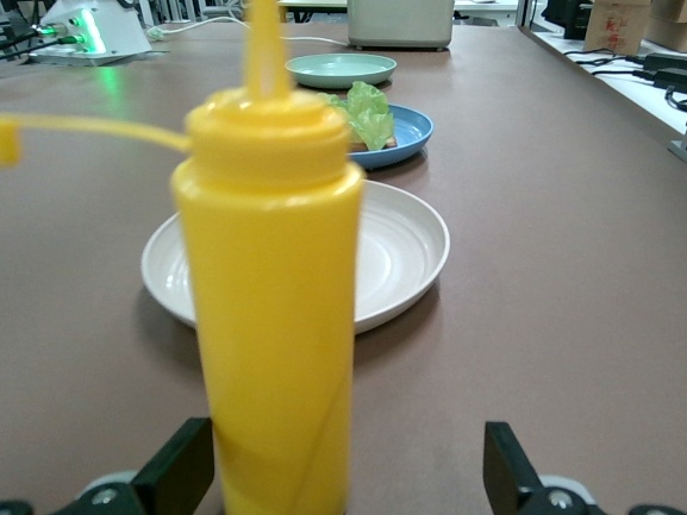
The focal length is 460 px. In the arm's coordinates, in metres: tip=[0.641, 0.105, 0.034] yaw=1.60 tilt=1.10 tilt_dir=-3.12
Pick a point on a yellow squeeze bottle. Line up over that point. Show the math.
Yellow squeeze bottle: pixel (269, 321)
Where the gripper would land: (353, 431)
Gap right in the picture: about -0.017 m
Gap up in the picture: about -0.019 m, after correcting for the viewing angle (in raw pixels, the point is above the landing spot)
Picture right, in the arm's axes = (cos(yaw), sin(yaw)) = (cos(1.60), sin(1.60)) = (-0.029, 1.000)
Picture up, in the arm's axes = (-sin(yaw), cos(yaw)) = (-1.000, -0.029)
Move = gap right * picture right + gap up * picture up = -0.017 * (-0.029, 1.000) + (-0.019) * (-1.000, -0.029) = (0.019, -0.016) m
Goal = tip + move = (0.641, 0.105) + (0.019, -0.016) = (0.660, 0.089) m
Length of the move = sqrt(0.019^2 + (-0.016)^2) = 0.025 m
Already lined up (within 0.02 m)? 0.025 >= 0.02, so no
